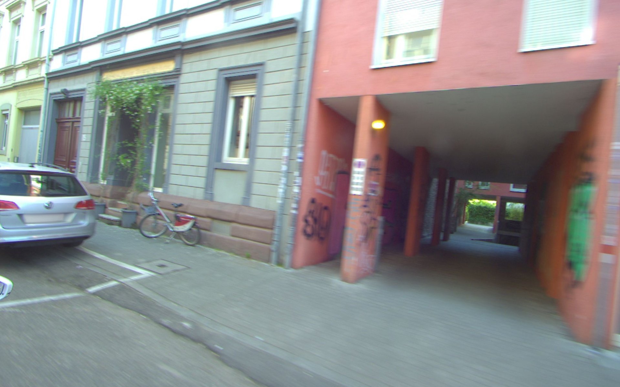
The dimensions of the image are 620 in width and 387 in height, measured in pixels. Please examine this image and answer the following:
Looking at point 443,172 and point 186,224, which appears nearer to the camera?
point 186,224

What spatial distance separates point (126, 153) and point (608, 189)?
10898 millimetres

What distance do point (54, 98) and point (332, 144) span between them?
1126cm

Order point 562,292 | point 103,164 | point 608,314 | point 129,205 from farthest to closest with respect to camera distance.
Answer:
point 103,164, point 129,205, point 562,292, point 608,314

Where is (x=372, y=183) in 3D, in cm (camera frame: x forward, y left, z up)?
(567, -109, 33)

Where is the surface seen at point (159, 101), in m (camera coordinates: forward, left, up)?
(8.05, 3.85, 2.45)

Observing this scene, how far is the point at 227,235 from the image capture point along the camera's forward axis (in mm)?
6851

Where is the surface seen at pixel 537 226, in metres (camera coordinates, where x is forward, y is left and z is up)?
(9.78, -6.94, -0.73)

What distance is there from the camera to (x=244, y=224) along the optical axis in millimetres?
6537

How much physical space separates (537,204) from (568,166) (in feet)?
14.9

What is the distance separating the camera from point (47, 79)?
38.4 feet

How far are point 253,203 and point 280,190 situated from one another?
0.82 metres

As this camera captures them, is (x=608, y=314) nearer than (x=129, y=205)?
Yes

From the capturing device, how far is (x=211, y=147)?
7299 millimetres

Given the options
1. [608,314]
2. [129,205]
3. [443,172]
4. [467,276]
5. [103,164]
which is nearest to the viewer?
[608,314]

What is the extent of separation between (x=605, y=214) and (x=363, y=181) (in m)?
3.11

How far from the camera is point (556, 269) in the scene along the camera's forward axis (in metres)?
6.06

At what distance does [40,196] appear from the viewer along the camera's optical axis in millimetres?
4927

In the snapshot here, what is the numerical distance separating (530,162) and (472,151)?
2033 millimetres

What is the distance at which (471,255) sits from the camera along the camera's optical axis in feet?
36.2

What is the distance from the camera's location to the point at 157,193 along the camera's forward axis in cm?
849

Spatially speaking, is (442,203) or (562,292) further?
(442,203)

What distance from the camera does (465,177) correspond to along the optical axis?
48.0ft
